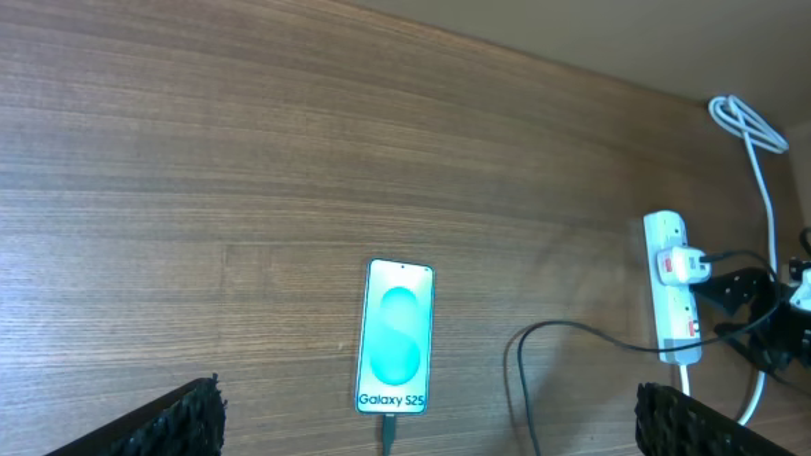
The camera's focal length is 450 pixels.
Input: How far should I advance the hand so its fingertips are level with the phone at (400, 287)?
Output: Looks like 31.4 centimeters.
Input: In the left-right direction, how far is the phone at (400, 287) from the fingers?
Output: Approximately 3.9 centimeters left.
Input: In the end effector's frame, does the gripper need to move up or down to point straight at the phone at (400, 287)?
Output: You'd move down.
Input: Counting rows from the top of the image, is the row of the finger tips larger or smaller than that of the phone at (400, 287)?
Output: The row number is larger for the finger tips.
